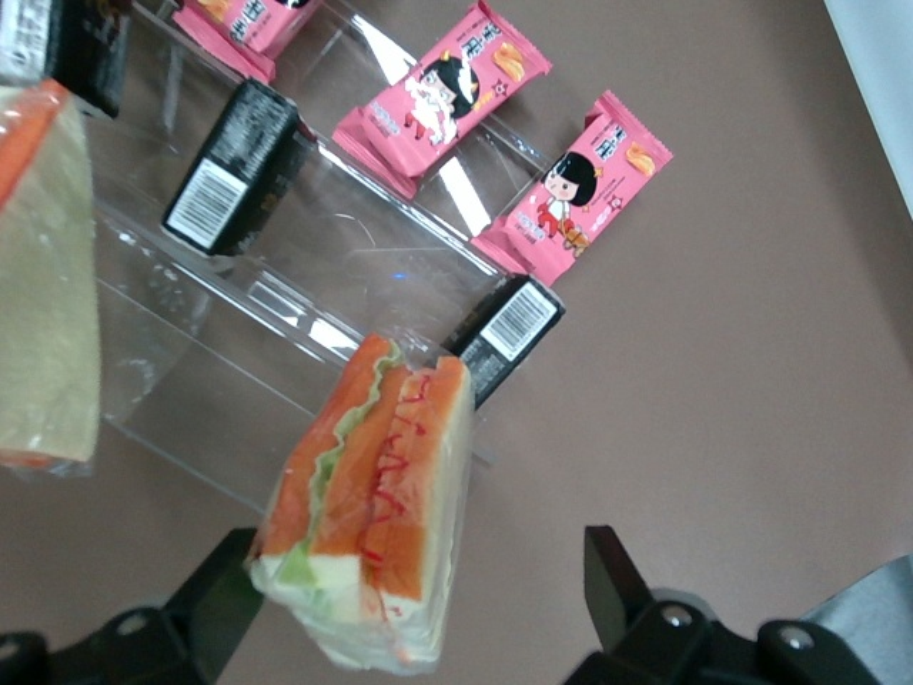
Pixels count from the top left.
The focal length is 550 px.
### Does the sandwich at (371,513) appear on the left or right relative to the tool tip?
Left

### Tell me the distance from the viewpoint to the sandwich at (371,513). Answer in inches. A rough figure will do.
6in

